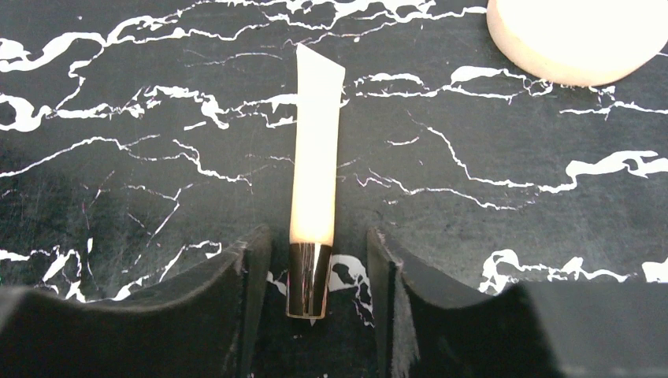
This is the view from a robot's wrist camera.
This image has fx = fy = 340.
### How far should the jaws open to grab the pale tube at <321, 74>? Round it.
2 centimetres

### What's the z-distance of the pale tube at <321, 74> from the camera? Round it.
17 centimetres

